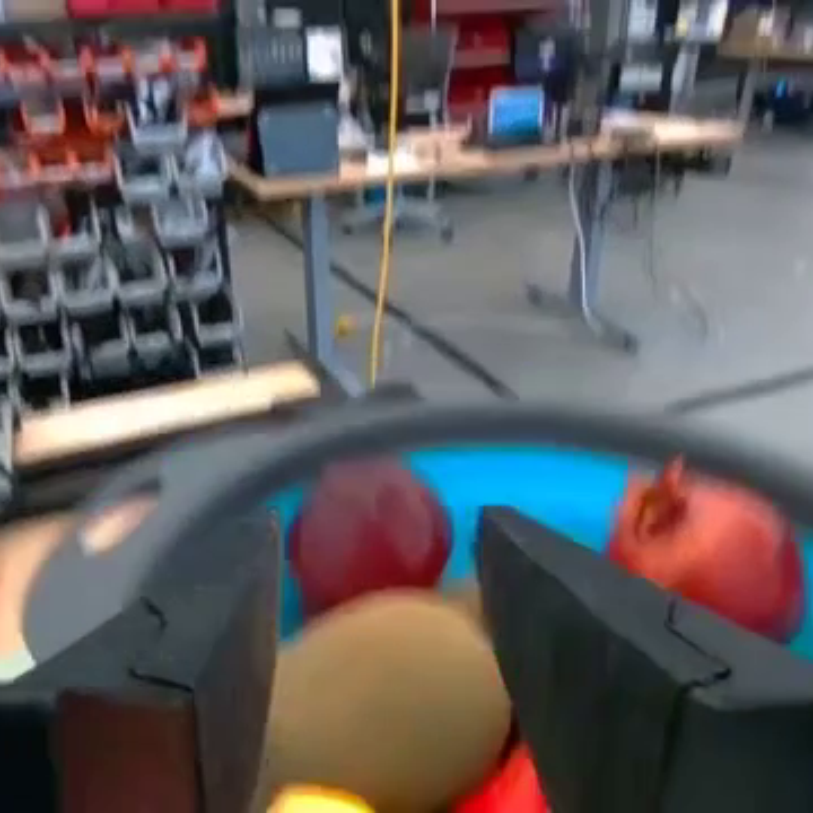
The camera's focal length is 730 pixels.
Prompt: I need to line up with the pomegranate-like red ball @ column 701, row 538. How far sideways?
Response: 8.6cm right

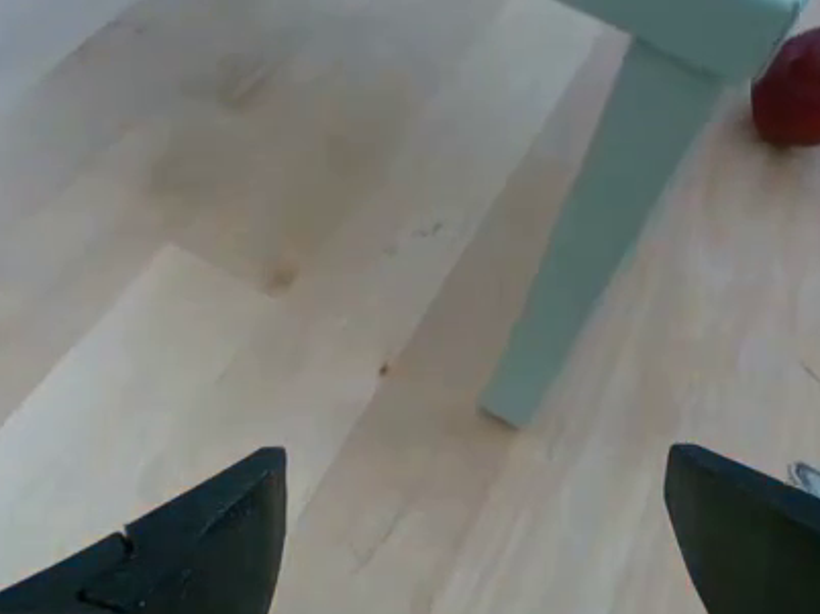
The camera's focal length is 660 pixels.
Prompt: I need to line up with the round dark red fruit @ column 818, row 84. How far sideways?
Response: 15.0cm right

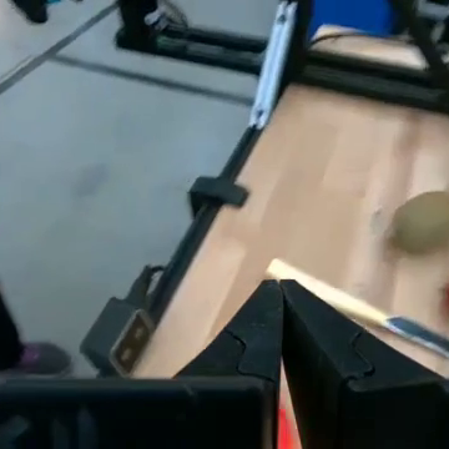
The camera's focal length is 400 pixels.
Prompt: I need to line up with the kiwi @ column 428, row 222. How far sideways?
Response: 16.2cm right

